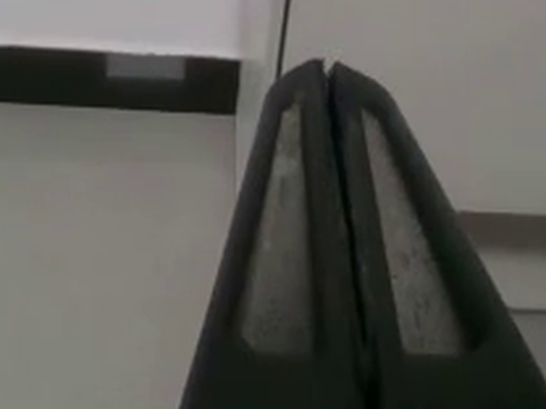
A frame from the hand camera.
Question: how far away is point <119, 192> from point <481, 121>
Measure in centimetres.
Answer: 30.1 centimetres

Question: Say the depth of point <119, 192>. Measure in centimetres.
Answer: 68.1 centimetres

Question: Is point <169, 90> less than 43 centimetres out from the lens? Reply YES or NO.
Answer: NO

